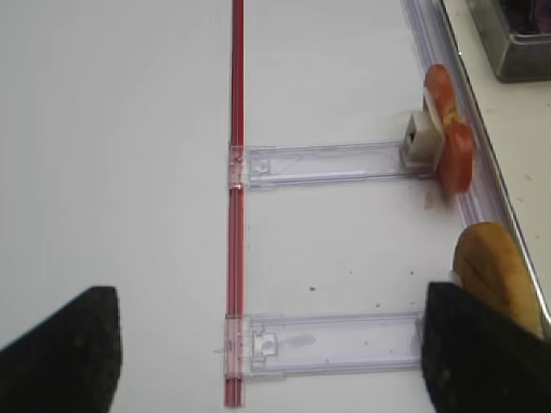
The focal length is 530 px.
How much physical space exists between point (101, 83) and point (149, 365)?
0.846 ft

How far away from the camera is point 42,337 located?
0.091m

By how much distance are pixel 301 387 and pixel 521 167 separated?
227 millimetres

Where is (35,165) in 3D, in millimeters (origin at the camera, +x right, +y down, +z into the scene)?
(-189, -32, 417)

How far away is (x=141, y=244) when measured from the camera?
37.4cm

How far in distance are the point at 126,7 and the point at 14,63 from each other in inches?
4.65

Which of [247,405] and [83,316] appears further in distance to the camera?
[247,405]

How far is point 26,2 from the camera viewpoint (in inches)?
20.94

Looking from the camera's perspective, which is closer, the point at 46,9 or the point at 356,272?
the point at 356,272

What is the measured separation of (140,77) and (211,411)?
29.2 cm

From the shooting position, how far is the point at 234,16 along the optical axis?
50.4cm

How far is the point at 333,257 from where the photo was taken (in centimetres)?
36.1

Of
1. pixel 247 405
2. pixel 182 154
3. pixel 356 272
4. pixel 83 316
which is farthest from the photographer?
pixel 182 154

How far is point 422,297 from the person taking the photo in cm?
34.3

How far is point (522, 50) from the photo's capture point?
1.362 feet

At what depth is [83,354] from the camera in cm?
9.9

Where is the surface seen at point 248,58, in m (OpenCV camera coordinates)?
(-0.024, -0.132, 0.472)

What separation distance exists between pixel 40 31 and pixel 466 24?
397 millimetres

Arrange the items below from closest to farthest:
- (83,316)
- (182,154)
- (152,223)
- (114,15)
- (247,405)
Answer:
(83,316)
(247,405)
(152,223)
(182,154)
(114,15)

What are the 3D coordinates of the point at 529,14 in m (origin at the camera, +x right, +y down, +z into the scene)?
(0.215, -0.163, 0.453)

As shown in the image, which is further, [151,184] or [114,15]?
[114,15]

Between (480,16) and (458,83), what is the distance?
81 millimetres

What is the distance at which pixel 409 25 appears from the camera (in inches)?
19.06
